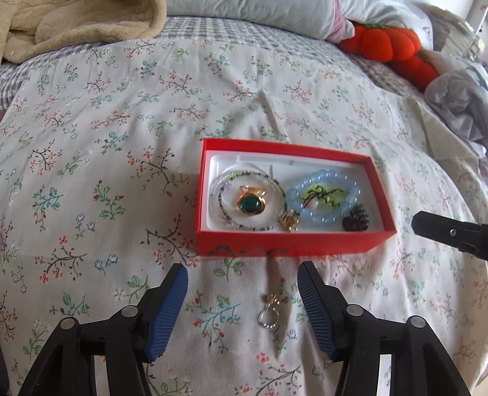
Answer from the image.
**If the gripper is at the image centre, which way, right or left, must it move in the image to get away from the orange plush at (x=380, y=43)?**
Left.

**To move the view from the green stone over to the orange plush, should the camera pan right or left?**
Right.

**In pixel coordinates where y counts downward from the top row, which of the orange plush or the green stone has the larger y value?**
The green stone.

